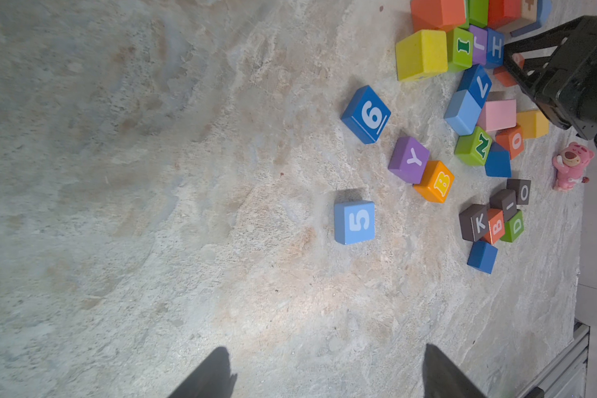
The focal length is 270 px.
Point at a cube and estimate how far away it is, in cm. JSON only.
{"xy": [422, 51], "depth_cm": 20.9}
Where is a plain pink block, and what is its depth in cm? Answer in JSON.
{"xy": [499, 112], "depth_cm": 29.2}
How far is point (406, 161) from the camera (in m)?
0.232
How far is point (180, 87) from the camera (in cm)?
15.5
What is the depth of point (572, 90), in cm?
22.9
